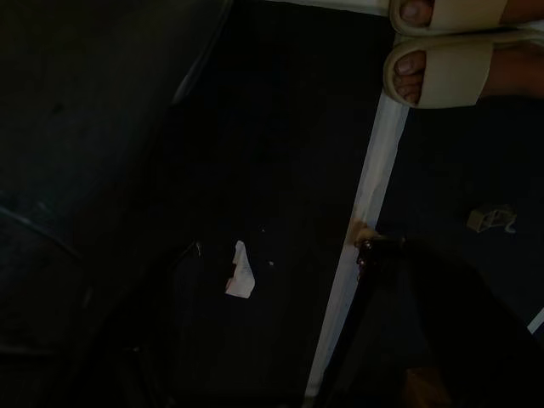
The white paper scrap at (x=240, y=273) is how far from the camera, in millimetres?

In this image, the depth of the white paper scrap at (x=240, y=273) is roughly 644 millimetres.

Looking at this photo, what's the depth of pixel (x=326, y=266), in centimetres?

In this image, the depth of pixel (x=326, y=266) is roughly 64.4 centimetres.

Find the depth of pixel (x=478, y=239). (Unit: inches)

In this image, the depth of pixel (x=478, y=239) is roughly 23.6 inches.

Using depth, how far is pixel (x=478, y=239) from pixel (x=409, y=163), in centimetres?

Measured in 3D, the distance from pixel (x=478, y=239) to pixel (x=409, y=163) is 20.2 centimetres.

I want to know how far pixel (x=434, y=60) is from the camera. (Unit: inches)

Measured from the camera, pixel (x=434, y=60) is 18.5 inches away.

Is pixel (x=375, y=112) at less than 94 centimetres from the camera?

yep

